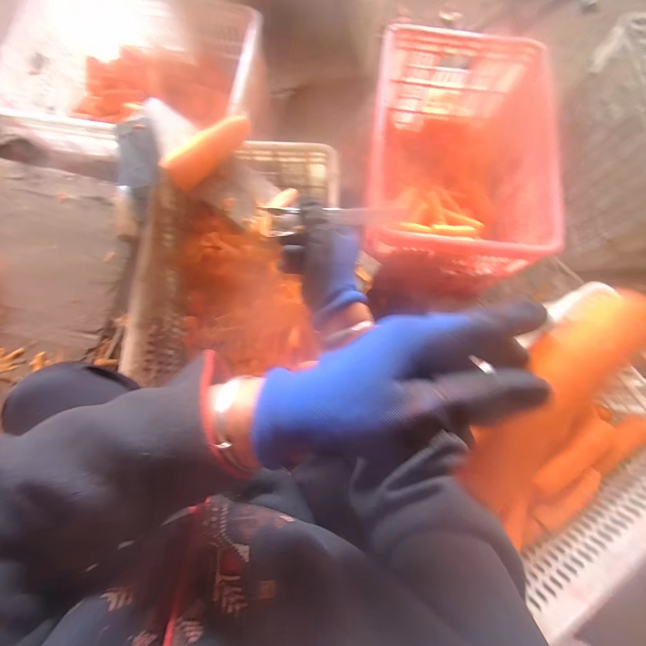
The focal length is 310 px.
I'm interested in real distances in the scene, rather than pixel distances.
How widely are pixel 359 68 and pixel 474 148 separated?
1.521 ft

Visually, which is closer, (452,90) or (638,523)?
(638,523)

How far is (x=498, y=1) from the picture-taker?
0.892 meters

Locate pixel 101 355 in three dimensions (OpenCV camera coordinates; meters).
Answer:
(-0.376, 0.056, 0.524)

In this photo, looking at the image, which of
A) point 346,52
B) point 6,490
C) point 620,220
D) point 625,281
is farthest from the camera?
point 346,52

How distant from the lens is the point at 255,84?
0.715 m

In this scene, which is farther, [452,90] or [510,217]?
[452,90]

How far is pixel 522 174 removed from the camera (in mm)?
676

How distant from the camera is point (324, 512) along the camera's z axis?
1.221 feet

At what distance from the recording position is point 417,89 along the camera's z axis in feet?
2.566

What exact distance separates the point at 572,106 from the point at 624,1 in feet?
2.449

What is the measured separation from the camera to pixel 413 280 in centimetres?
76.6

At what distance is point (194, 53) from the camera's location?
0.782 metres

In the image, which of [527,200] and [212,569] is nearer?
[212,569]

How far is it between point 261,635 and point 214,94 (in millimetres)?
974

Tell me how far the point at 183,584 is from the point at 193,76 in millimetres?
1003

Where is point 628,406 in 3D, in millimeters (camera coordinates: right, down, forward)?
(634, 173, 640)

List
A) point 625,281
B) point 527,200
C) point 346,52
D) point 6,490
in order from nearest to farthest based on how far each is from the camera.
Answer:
1. point 6,490
2. point 527,200
3. point 625,281
4. point 346,52

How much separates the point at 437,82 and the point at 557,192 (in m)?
0.432

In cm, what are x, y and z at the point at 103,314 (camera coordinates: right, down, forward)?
(-38.4, -1.4, 54.1)

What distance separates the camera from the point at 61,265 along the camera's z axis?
55.1 centimetres

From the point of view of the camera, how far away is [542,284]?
0.872 m

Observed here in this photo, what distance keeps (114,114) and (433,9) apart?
112.1 centimetres
